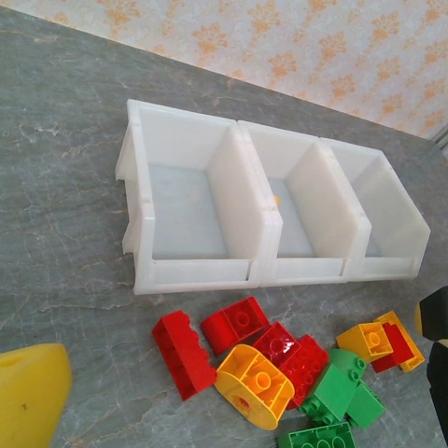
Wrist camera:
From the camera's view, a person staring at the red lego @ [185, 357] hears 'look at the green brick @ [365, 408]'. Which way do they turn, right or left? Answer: right
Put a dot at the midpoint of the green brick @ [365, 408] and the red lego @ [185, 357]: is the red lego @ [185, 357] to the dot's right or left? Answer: left
